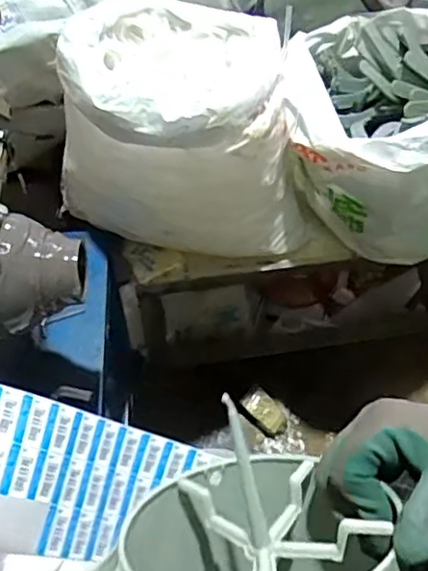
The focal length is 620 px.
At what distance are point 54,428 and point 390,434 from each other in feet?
0.868

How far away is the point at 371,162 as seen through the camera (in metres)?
0.915

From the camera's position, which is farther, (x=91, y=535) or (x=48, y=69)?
(x=48, y=69)

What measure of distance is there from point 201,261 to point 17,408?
683 mm

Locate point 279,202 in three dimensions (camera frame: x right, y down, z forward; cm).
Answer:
(11.6, -14.9, 108.2)

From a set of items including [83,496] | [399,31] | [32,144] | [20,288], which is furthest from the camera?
[32,144]

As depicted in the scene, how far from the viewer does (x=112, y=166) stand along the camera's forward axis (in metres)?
0.925

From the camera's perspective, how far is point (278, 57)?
998 mm

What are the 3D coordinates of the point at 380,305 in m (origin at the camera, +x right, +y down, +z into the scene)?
(0.482, 0.053, 1.796)

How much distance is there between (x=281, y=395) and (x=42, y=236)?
108.4 centimetres

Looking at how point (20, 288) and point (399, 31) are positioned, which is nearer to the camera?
point (20, 288)

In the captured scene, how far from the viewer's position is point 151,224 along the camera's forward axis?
102.0 cm

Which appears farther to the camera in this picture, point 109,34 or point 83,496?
point 109,34

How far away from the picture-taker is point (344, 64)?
3.679 feet

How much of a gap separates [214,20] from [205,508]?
0.855 metres

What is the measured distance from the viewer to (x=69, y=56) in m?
0.866

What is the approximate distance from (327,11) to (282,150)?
1.598 feet

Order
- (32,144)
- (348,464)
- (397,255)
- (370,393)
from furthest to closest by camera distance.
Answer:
1. (370,393)
2. (32,144)
3. (397,255)
4. (348,464)

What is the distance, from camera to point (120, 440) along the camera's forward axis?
22.11 inches

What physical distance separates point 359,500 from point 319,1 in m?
1.154

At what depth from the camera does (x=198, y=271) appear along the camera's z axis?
3.777 feet

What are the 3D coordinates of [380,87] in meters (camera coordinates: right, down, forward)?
(0.286, -0.341, 1.031)

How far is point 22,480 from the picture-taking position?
47.2cm
